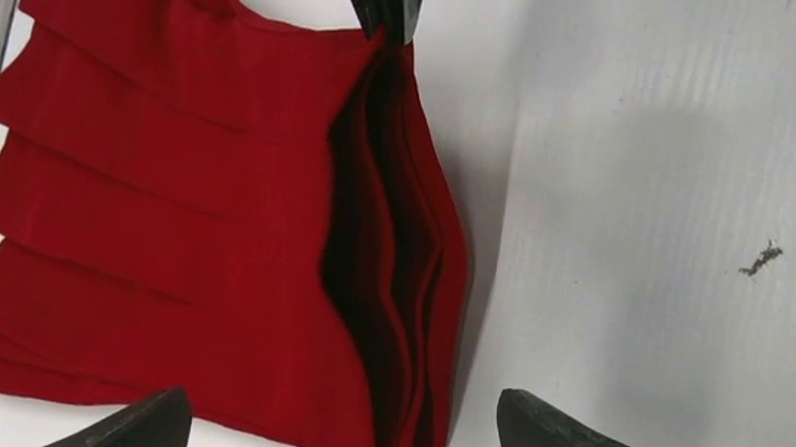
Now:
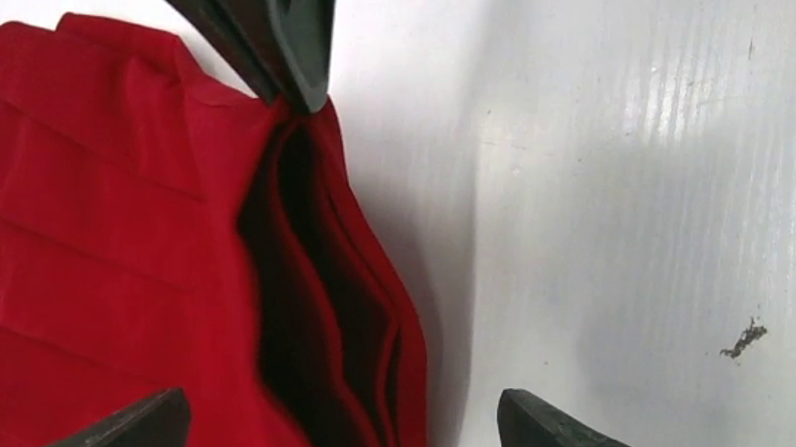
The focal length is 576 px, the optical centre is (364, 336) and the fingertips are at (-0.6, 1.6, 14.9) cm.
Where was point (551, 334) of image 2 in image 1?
[581, 256]
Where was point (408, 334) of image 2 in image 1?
[449, 258]
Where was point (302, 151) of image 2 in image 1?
[385, 82]
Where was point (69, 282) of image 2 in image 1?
[102, 206]
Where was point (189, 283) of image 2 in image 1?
[225, 211]
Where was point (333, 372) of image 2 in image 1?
[383, 289]
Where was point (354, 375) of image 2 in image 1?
[398, 294]
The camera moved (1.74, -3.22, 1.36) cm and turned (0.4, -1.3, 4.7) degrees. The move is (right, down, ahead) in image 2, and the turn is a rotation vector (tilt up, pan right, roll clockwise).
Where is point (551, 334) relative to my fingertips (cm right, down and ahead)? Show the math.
Match in image 1: (581, 256)
Lens distortion: small
Corrected for the turn = (581, 256) rotated by (-0.4, 1.3, -4.7) degrees = (589, 241)
Shift in y = 241 - 334 = -93 px
Pixels from centre = 241 - 336 = -95 px
Depth = (focal length × move down - pixels from centre × move ahead) / shift = (576 × (-3.22) - (-95) × 1.36) / (-93) = (-1854.72 - (-129.2)) / (-93) = -1725.52 / (-93) = 18.6 cm
Right of the camera = (x - centre x) × depth / focal length = (551 - 364) × 18.6 / 576 = 6.0 cm
Down from the camera = (y - centre y) × depth / focal length = (334 - 336) × 18.6 / 576 = -0.1 cm
From the fingertips = (right, down, depth) - fingertips = (6.0, -0.1, 18.6) - (-0.6, 1.6, 14.9) = (6.6, -1.7, 3.7) cm
Between the fingers? no
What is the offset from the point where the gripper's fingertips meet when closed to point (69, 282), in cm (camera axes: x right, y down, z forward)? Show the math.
Match in image 1: (102, 206)
Lens distortion: small
Corrected for the turn = (102, 206) rotated by (-0.4, 1.3, -4.7) degrees = (109, 233)
Shift in y = 233 - 282 = -49 px
Pixels from centre = 233 - 336 = -103 px
Depth = (focal length × move down - pixels from centre × move ahead) / shift = (576 × (-3.22) - (-103) × 1.36) / (-49) = (-1854.72 - (-140.08)) / (-49) = -1714.64 / (-49) = 35.0 cm
Right of the camera ≈ -18.2 cm
Down from the camera ≈ -3.3 cm
From the fingertips = (right, down, depth) - fingertips = (-18.2, -3.3, 35.0) - (-0.6, 1.6, 14.9) = (-17.6, -4.9, 20.1) cm
Between the fingers? no
